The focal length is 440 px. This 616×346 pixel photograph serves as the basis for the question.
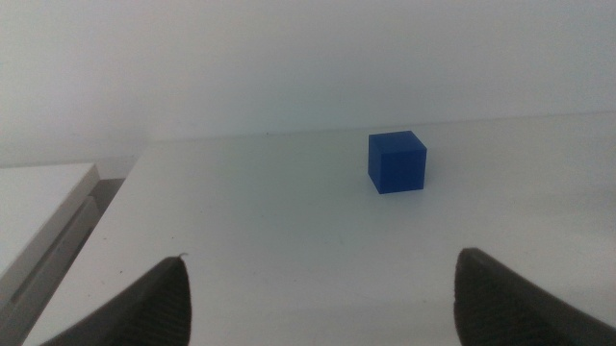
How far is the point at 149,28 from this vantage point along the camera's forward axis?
548 millimetres

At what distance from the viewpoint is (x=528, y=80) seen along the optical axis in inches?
24.07

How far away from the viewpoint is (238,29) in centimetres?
55.5

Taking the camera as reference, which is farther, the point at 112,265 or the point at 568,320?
the point at 112,265

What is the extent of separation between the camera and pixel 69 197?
510 mm

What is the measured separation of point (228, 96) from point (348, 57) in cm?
17.1

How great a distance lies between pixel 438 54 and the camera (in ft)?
1.922

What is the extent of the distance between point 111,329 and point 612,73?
726mm

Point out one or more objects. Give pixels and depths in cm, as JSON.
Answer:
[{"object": "blue cube", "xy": [395, 160], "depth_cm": 45.6}]

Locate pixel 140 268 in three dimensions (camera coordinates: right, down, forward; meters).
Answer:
(-0.147, 0.084, 0.385)

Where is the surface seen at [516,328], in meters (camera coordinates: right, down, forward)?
(0.042, 0.031, 0.089)

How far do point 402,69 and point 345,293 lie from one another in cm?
35.4

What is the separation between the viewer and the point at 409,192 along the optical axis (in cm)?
47.7

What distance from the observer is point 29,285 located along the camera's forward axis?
42.3cm

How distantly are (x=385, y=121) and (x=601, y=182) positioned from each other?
0.887 feet

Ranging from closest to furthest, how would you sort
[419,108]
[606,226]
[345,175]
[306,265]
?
[306,265] → [606,226] → [345,175] → [419,108]

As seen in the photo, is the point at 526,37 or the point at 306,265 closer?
the point at 306,265

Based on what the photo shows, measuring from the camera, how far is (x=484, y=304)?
10.2 centimetres
